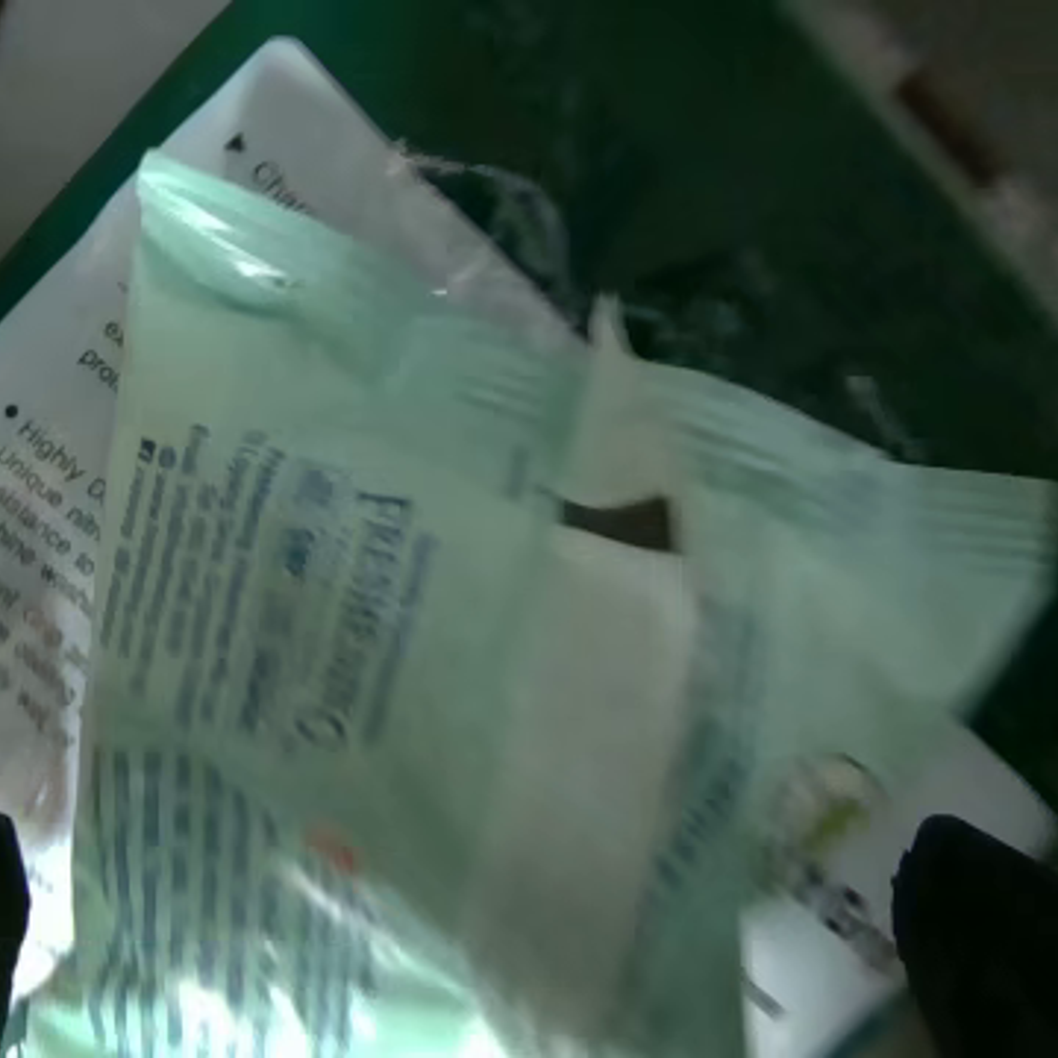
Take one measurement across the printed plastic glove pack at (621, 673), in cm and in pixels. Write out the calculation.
Physical size: about 9.8 cm
Endpoints: (98, 605), (949, 716)
Size in the image = sqrt((949 - 98)^2 + (716 - 605)^2) = 858 px
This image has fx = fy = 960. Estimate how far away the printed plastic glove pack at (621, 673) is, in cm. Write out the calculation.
Depth = focal length * physical size / size in the image = 960 * 9.8 / 858 = 11.0 cm
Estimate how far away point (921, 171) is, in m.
0.103
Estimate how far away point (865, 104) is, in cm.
10.1
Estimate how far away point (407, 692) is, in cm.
10.4
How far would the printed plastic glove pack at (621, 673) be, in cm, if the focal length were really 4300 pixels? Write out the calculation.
Depth = focal length * physical size / size in the image = 4300 * 9.8 / 858 = 49.1 cm
